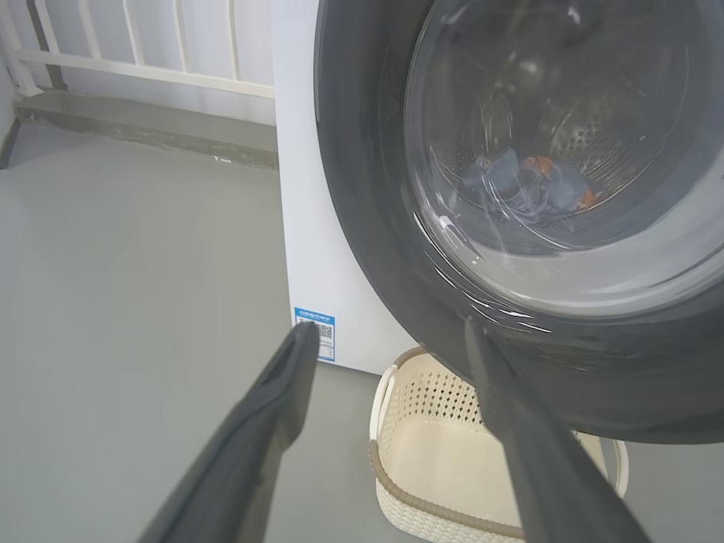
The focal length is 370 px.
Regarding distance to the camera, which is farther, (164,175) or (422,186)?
(164,175)

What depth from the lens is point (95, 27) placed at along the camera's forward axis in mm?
1088

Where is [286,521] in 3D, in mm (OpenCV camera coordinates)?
(-88, 297, 444)

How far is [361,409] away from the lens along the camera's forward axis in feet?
1.856

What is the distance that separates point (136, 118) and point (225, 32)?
41.3cm

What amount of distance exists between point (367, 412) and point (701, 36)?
0.581m

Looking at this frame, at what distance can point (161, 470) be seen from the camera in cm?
48.8

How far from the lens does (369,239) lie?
41.6cm

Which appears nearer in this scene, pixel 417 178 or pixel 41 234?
pixel 417 178

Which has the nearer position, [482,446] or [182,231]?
[482,446]

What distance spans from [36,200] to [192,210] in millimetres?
397

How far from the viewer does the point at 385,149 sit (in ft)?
1.223

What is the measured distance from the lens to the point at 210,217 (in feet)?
3.024

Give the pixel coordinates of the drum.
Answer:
[599,136]

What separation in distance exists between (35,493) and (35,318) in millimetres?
338

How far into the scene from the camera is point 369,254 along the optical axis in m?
0.426

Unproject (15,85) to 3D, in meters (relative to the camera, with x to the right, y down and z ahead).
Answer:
(-1.054, -0.567, 1.152)

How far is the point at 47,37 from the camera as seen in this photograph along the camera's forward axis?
1123mm
